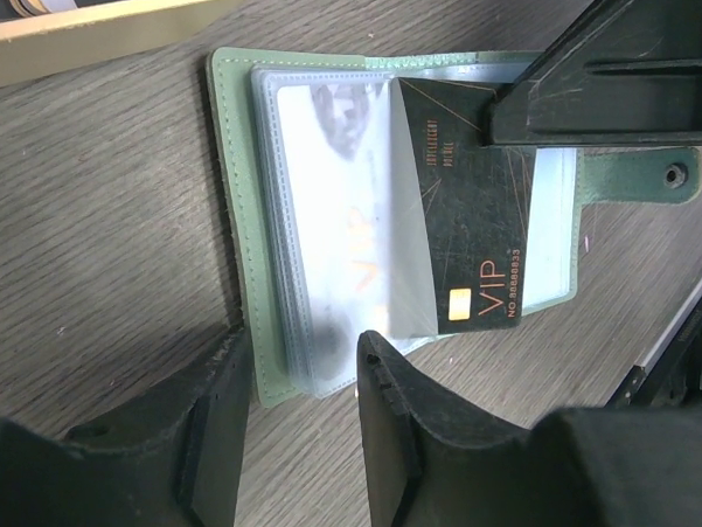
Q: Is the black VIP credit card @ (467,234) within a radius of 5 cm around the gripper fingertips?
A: No
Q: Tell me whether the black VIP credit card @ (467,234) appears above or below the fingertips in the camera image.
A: Above
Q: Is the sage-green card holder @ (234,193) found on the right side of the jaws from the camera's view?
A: No
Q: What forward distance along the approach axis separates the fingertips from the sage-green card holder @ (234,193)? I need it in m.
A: 0.027
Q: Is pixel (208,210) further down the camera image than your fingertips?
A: No
